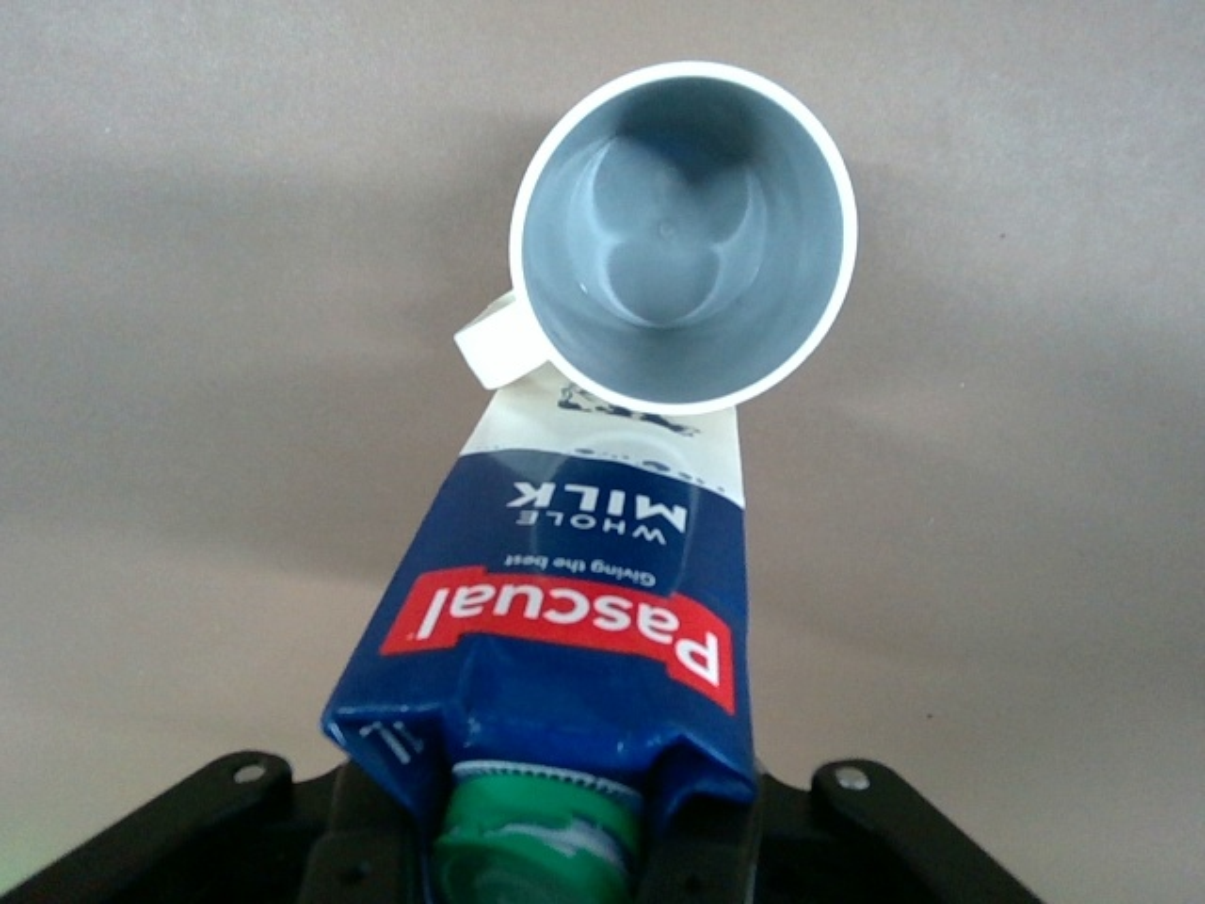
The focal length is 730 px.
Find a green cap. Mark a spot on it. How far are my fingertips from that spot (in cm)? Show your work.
Where the fingertips would meet: pixel (562, 736), depth ≈ 16.4 cm
Green cap: pixel (530, 839), depth ≈ 10.2 cm
Ahead = object depth - fingertip depth = 10.2 - 16.4 = -6.2 cm
Right of the fingertips ≈ -0.1 cm
Down from the fingertips ≈ -0.9 cm
Total distance = sqrt(ahead^2 + right^2 + down^2) = sqrt((-6.2)^2 + (-0.1)^2 + (-0.9)^2) = 6.3 cm
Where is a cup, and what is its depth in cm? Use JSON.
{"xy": [684, 225], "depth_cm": 26.4}
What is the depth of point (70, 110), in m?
0.256
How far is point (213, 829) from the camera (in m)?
0.100
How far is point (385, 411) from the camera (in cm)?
29.2
